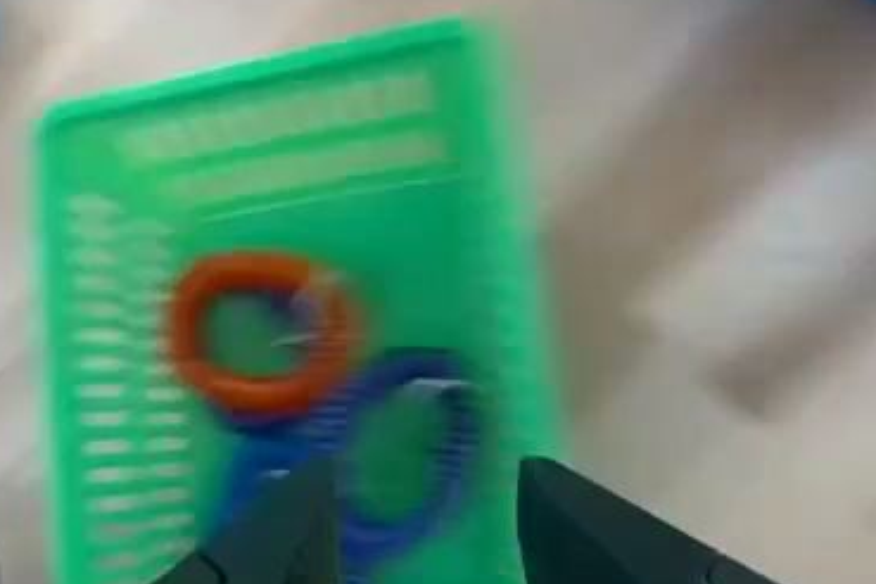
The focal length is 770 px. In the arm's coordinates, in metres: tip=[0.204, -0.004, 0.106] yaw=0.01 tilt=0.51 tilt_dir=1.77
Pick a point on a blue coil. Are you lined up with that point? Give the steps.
Blue coil: at (397, 464)
Where the gripper would land: (428, 489)
Offset right in the image ≈ -0.009 m
Offset up in the image ≈ 0.007 m
Image right, in the arm's axes = (cos(yaw), sin(yaw)) = (cos(0.01), sin(0.01)) = (1.000, 0.010)
Image up, in the arm's axes = (-sin(yaw), cos(yaw)) = (-0.010, 1.000)
Move = offset right · image right + offset up · image up = -0.009 · (1.000, 0.010) + 0.007 · (-0.010, 1.000) = (-0.009, 0.007) m
New position = tip + move = (0.204, -0.004) + (-0.009, 0.007) = (0.195, 0.003) m
Distance to move = √((-0.009)² + 0.007²) = 0.011 m
Lined up (within 0.02 m)? 0.011 < 0.02, so yes
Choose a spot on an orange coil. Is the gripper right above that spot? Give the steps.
Orange coil: at (259, 335)
Where the gripper would land: (428, 489)
Offset right in the image ≈ -0.048 m
Offset up in the image ≈ 0.043 m
Image right, in the arm's axes = (cos(yaw), sin(yaw)) = (cos(0.01), sin(0.01)) = (1.000, 0.010)
Image up, in the arm's axes = (-sin(yaw), cos(yaw)) = (-0.010, 1.000)
Move = offset right · image right + offset up · image up = -0.048 · (1.000, 0.010) + 0.043 · (-0.010, 1.000) = (-0.048, 0.043) m
New position = tip + move = (0.204, -0.004) + (-0.048, 0.043) = (0.156, 0.039) m
Distance to move = √((-0.048)² + 0.043²) = 0.064 m
Lined up (within 0.02 m)? 0.064 ≥ 0.02, so no
